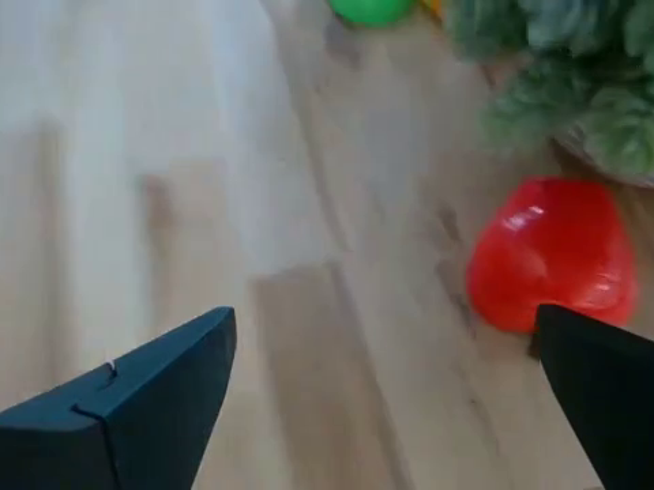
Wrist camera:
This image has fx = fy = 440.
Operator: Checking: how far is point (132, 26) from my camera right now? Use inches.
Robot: Maybe 9.4 inches.
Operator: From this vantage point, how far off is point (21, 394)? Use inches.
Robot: Looks like 7.7 inches.
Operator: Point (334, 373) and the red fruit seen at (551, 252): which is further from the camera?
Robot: It would be point (334, 373).
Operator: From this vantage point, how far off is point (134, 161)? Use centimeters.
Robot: Estimated at 21.4 centimeters.
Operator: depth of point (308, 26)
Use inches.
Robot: Estimated at 8.3 inches.
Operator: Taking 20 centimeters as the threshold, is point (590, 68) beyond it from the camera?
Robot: nope
